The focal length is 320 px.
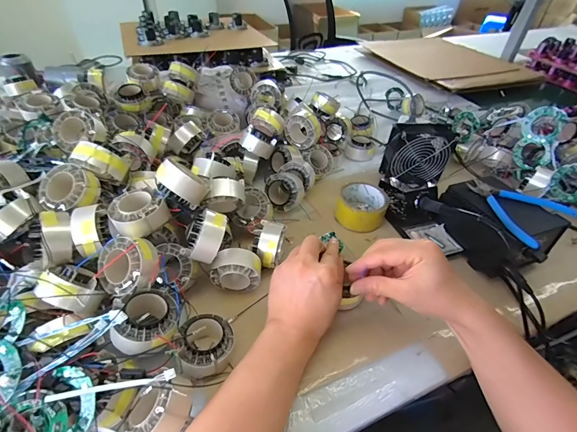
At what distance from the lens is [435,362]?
0.390 m

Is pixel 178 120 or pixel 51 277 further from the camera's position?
pixel 178 120

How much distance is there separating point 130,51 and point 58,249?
808 millimetres

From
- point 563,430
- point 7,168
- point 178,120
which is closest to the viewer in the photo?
point 563,430

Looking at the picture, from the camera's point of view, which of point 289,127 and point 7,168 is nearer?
point 7,168

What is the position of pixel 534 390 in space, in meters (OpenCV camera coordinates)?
(0.250, 0.177, 0.322)

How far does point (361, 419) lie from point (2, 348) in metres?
0.365

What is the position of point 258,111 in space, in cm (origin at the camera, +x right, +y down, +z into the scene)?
(-5.7, -20.1, 61.0)

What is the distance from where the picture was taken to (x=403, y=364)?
38.8 cm

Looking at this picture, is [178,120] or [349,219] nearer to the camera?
[349,219]

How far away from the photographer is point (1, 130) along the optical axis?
519 millimetres

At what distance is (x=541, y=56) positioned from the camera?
1.276 m

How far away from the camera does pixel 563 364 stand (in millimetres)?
791

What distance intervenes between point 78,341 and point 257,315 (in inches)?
8.25

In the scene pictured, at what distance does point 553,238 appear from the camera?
46.3 cm

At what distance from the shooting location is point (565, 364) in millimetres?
789

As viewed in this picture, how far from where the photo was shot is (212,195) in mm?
445

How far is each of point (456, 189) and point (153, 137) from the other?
51.3 centimetres

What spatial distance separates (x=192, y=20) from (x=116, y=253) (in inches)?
39.45

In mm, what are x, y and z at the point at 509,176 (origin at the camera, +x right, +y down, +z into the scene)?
(466, -85, 672)

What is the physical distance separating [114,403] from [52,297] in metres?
0.130

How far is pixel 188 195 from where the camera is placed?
1.322ft

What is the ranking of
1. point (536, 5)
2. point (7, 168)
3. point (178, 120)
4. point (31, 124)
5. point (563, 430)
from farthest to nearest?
point (536, 5) → point (178, 120) → point (31, 124) → point (7, 168) → point (563, 430)
